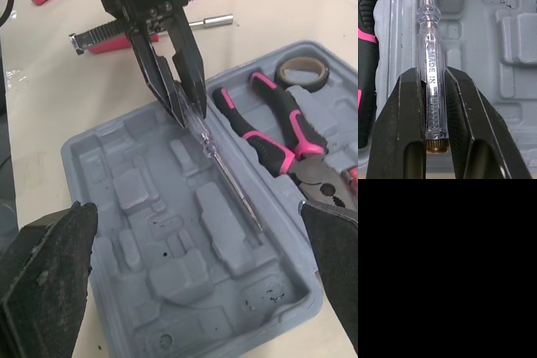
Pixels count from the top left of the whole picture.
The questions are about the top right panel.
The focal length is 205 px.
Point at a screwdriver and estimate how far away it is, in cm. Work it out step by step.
Position in the image: (430, 49)
Edge pixels: (418, 47), (441, 46)
Size in pixels = √((441 − 418)² + (47 − 46)²) = 23 px
Physical size ≈ 1.2 cm
Depth = focal length × physical size ÷ size in pixels = 205 × 1.2 ÷ 23 = 10.7 cm
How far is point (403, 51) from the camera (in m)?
0.116
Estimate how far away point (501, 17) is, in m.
0.135
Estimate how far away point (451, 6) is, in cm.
12.8
